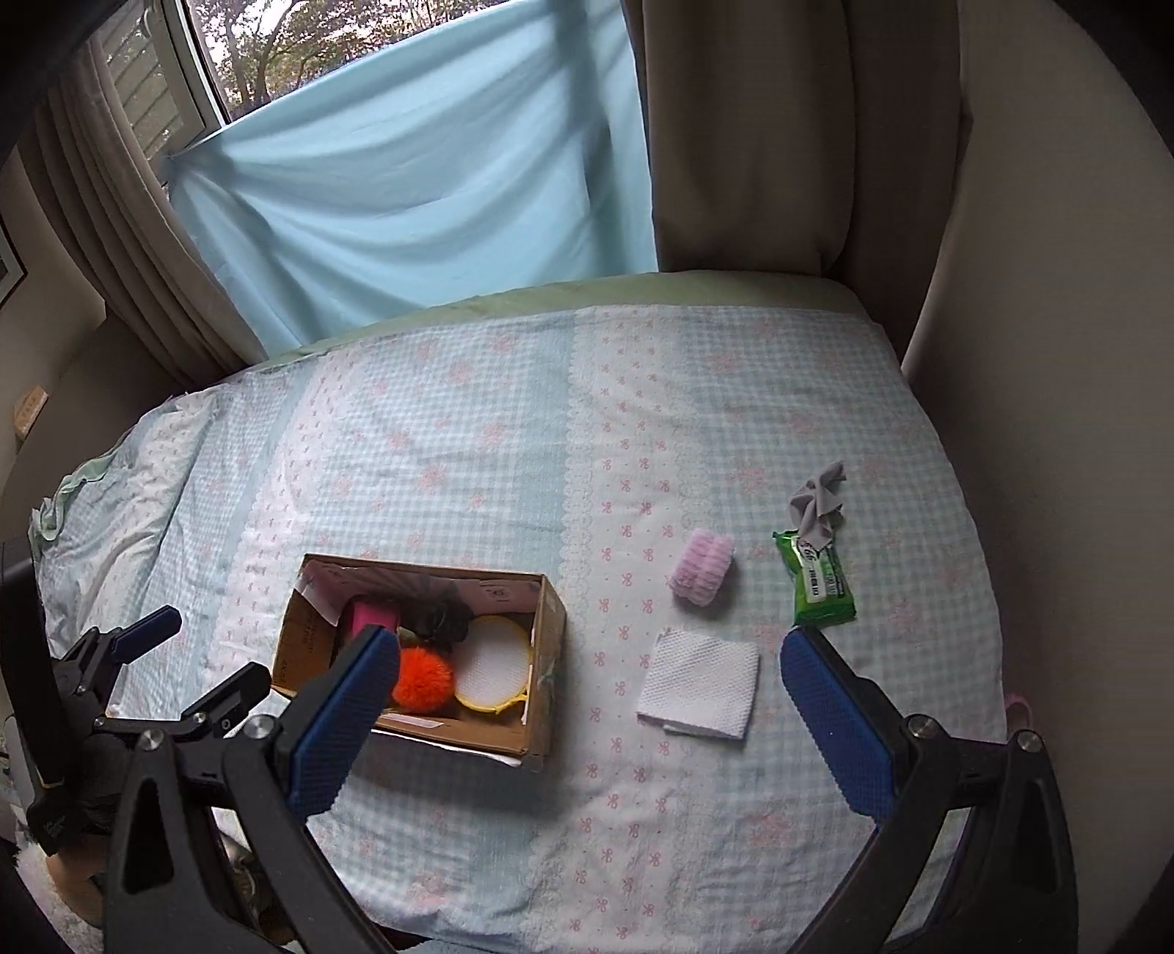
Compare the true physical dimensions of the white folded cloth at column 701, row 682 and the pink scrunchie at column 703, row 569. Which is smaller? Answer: the pink scrunchie
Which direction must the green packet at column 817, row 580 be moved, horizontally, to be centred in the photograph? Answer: left
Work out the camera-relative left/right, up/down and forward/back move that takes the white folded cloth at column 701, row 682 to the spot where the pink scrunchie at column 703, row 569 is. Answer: 0.2 cm right, 11.6 cm up and 2.5 cm forward
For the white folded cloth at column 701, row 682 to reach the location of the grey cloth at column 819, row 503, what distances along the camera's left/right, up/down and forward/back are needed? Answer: 14.0 cm right, 18.4 cm up and 3.0 cm forward
